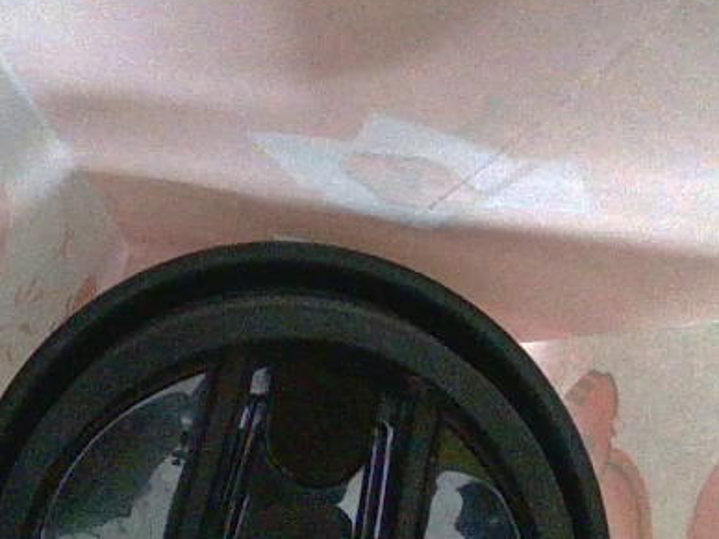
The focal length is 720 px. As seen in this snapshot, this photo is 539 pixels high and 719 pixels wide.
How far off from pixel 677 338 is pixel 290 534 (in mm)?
74

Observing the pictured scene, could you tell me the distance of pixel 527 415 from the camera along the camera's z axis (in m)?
0.092

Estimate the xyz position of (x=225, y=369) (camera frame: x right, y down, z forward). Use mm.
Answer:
(-16, 12, 82)

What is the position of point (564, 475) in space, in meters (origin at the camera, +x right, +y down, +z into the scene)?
(0.025, 0.026, 0.090)

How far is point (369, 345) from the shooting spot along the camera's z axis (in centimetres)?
8.2

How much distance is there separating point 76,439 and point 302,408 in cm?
2.6

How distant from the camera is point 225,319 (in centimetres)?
8.2

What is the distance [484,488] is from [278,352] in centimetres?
2.9

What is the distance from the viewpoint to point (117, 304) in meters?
0.085

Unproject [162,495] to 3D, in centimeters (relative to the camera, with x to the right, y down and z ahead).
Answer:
(-2.3, 2.6, 8.0)

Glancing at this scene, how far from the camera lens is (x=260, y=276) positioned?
8.9cm

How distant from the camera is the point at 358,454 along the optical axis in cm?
8.4

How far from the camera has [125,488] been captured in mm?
79

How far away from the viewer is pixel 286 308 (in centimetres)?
8.3

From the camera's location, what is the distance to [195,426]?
82 millimetres
